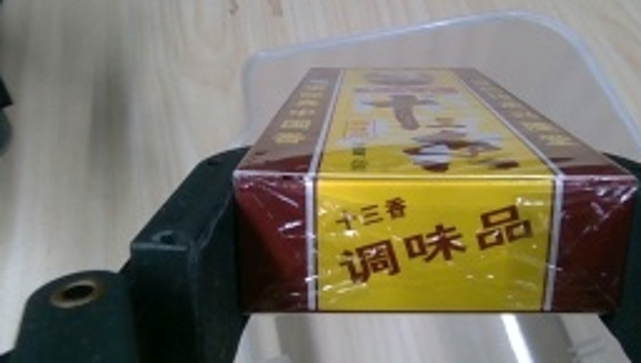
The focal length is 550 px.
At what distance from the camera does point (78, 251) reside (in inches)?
10.23

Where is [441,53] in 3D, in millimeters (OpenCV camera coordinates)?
(50, -53, 218)

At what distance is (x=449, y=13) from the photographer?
0.324 m

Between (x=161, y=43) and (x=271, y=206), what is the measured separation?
10.51 inches

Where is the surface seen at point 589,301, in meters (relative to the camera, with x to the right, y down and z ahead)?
(0.041, 0.018, 0.080)

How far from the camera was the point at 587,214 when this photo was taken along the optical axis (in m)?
0.075

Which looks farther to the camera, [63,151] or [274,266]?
[63,151]

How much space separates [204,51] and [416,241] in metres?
0.263

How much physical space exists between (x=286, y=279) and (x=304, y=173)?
0.053ft

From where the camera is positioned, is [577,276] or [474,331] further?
[474,331]

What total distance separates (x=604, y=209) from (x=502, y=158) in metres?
0.016

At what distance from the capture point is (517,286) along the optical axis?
7.9cm

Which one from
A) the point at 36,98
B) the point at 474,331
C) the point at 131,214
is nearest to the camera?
the point at 474,331

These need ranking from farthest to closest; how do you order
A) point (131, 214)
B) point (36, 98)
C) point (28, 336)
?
point (36, 98)
point (131, 214)
point (28, 336)

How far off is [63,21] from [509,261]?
12.70 inches

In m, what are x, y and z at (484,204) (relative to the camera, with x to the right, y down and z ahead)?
(0.023, 0.003, 0.075)

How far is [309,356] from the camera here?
23.6cm

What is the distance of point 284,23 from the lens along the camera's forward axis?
1.056ft

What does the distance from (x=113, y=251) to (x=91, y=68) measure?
4.40 inches

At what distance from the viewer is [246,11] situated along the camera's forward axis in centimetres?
32.7

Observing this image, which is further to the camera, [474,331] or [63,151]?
[63,151]

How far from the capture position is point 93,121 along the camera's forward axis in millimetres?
293

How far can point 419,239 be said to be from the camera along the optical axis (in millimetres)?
77
